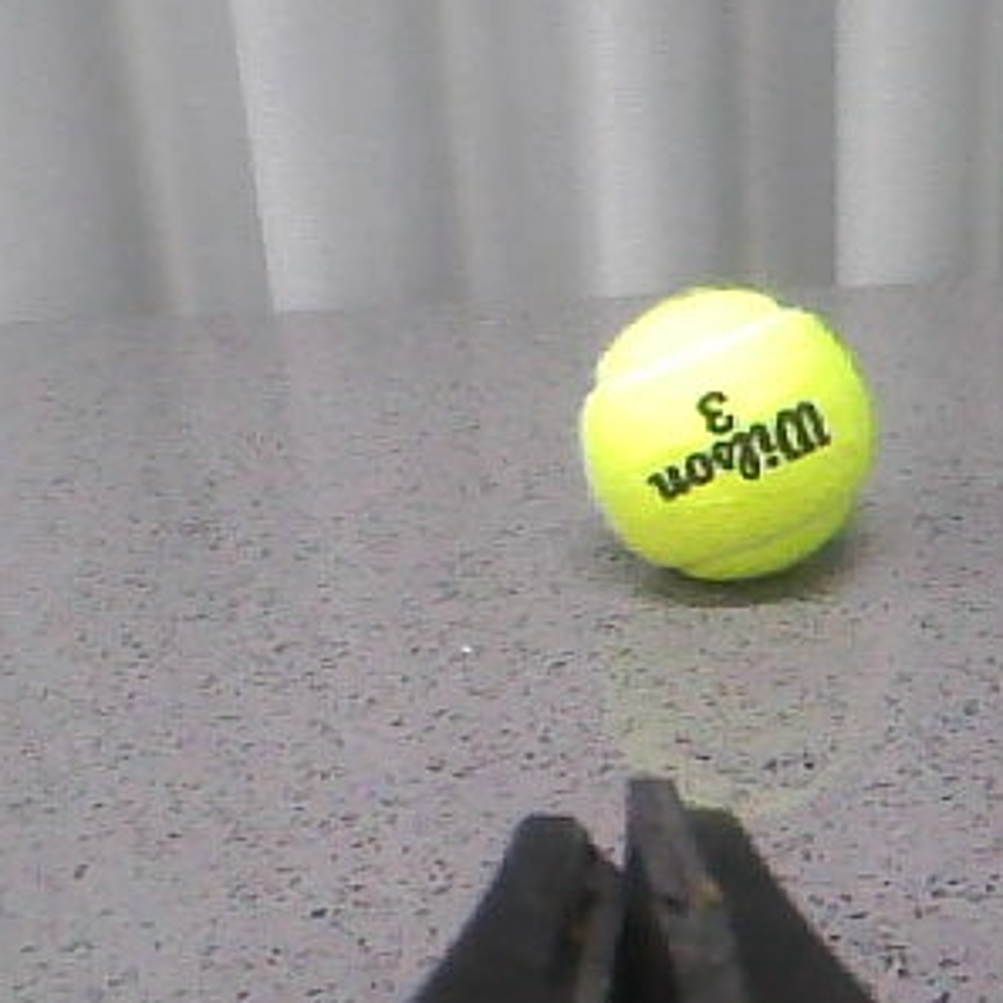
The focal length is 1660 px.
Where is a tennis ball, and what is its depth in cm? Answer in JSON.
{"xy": [724, 427], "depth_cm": 36.1}
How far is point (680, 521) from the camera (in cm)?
36.8
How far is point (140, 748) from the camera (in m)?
0.338
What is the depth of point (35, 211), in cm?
65.3
